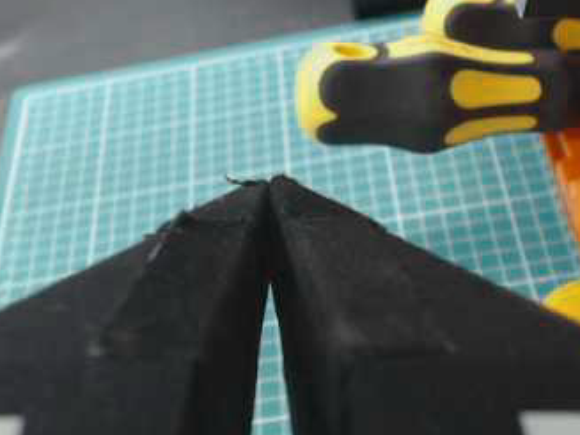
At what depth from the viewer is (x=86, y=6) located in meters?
0.69

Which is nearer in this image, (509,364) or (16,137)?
(509,364)

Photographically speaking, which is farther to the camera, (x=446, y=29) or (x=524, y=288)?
(x=524, y=288)

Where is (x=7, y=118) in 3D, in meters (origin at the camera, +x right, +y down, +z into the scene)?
(-0.154, -0.054, 0.625)

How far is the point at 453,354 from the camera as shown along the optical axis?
81mm

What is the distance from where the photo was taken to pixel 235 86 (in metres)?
0.61

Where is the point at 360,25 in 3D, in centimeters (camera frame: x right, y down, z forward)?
(3.8, -10.3, 61.9)

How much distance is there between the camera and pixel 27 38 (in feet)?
2.21

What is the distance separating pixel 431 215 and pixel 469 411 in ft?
1.46

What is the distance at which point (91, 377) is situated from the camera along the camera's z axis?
0.08 m

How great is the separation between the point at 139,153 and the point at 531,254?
207 millimetres

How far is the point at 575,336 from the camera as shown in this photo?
0.278 ft

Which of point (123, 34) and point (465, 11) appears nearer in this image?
point (465, 11)

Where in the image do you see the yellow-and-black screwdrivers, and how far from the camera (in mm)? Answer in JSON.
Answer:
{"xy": [469, 94], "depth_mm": 299}

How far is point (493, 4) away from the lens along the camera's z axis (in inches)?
12.56

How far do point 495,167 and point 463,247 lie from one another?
0.05 meters

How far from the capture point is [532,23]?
318 mm

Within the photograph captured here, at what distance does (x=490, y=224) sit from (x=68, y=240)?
19.8 cm
